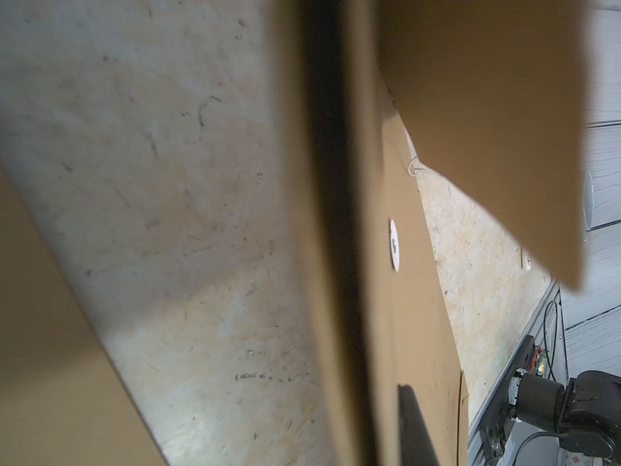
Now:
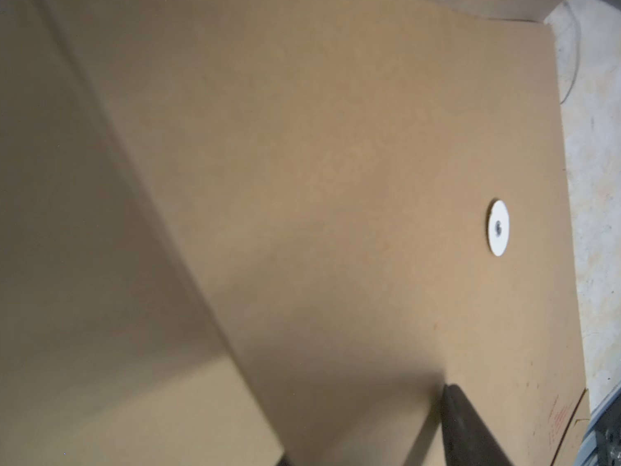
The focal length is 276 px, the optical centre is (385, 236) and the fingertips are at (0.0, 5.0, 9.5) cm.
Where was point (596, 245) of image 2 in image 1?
[462, 279]
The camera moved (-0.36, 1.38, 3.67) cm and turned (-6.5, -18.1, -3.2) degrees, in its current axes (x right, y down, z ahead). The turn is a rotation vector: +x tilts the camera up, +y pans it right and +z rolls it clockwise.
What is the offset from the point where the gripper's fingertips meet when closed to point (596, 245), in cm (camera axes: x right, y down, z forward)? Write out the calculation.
Match in image 1: (462, 279)
Lens distortion: small
With the camera's turn undone = (462, 279) rotated by (6.5, 18.1, 3.2) degrees = (565, 259)
Disparity in x = 565 − 596 = -31 px
Pixels from centre = 565 − 385 = 180 px
Depth = (focal length × move right − pixels from centre × move ahead) ÷ disparity = (276 × (-0.36) − 180 × 3.67) ÷ (-31) = (-99.36 − 660.6) ÷ (-31) = -759.96 ÷ (-31) = 24.5 cm
Right of the camera = (x − centre x) × depth ÷ focal length = (596 − 385) × 24.5 ÷ 276 = 18.7 cm
Down from the camera = (y − centre y) × depth ÷ focal length = (245 − 236) × 24.5 ÷ 276 = 0.8 cm
Offset = (right, down, depth) − fingertips = (18.7, 0.8, 24.5) − (0.0, 5.0, 9.5) = (18.7, -4.2, 15.0) cm
Between the fingers? no
